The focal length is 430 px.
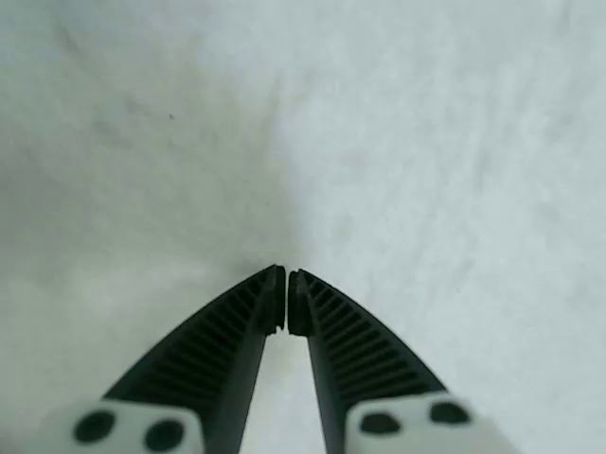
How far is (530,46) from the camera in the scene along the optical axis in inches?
4.77

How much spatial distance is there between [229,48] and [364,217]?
62mm

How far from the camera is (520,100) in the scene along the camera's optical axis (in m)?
0.126

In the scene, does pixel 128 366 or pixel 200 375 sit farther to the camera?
pixel 128 366

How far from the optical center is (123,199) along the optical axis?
0.127 meters

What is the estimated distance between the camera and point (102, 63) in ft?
0.383

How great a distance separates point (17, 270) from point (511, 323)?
0.158 meters

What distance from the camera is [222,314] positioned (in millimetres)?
105

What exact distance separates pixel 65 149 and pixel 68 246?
2.9cm

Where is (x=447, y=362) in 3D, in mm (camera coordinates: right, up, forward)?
(51, -48, 146)

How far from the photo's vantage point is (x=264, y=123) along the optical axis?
0.404 ft

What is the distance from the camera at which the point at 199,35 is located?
4.56 inches

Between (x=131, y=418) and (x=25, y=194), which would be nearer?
(x=131, y=418)

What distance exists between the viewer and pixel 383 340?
96 millimetres

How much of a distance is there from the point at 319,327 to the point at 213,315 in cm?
2.6

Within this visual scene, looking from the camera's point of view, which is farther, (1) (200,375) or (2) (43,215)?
(2) (43,215)

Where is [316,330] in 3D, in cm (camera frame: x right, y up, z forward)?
(0.4, -2.6, 10.1)

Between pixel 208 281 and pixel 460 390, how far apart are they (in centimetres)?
9.4

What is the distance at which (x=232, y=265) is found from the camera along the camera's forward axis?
0.134 metres

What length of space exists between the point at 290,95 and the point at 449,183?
55 mm

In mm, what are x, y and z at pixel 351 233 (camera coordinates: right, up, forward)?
(17, -4, 133)
